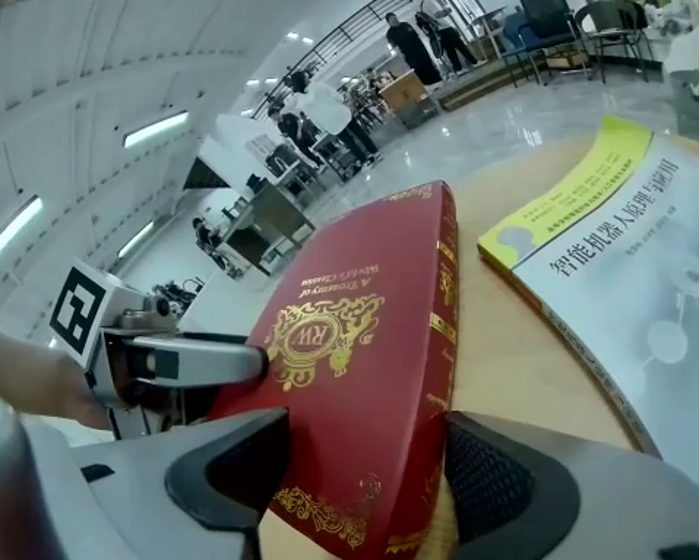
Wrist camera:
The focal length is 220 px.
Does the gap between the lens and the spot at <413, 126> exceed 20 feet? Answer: nope
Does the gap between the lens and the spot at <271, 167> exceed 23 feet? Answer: nope
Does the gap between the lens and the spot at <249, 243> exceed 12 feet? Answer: nope
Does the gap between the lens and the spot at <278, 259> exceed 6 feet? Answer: yep
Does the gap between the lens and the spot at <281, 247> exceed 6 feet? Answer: yep
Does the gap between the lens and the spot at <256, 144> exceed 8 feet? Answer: yep
